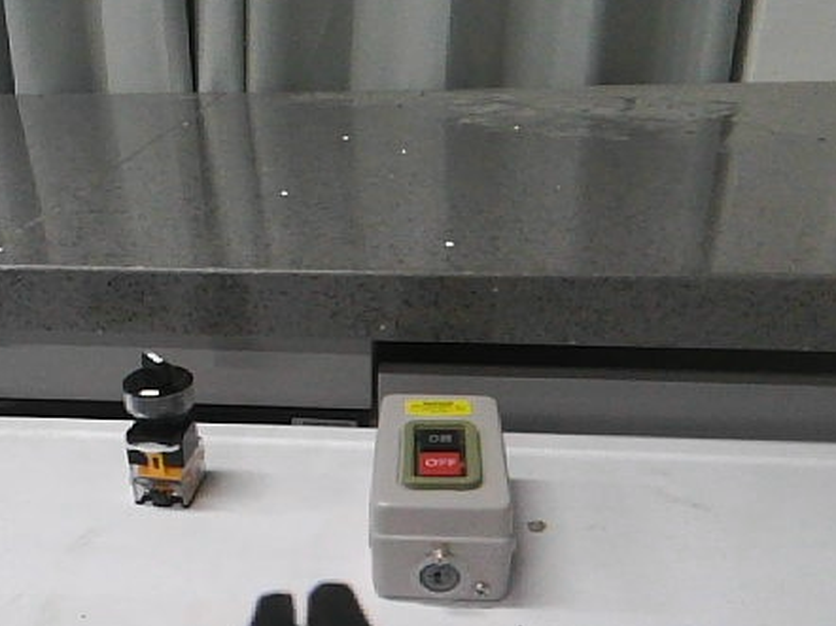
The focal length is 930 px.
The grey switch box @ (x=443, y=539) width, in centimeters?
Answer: 5.5
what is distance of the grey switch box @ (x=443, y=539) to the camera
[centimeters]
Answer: 37.8
